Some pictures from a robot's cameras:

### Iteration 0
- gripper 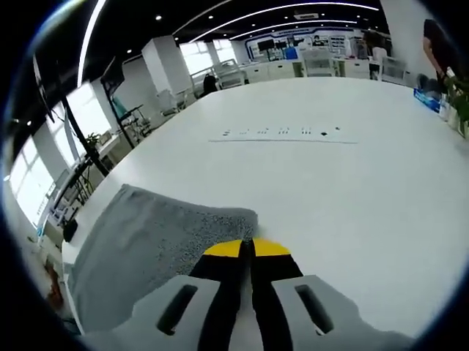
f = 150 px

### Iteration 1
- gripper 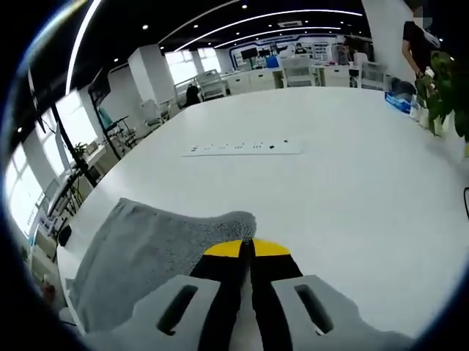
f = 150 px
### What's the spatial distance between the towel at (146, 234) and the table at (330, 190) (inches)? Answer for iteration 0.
9.6

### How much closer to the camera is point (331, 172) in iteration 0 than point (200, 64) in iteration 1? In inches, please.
187.1

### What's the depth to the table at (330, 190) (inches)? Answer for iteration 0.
6.1

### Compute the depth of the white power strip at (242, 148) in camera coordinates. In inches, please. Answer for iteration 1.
13.0

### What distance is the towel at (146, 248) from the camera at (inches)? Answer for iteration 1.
6.6

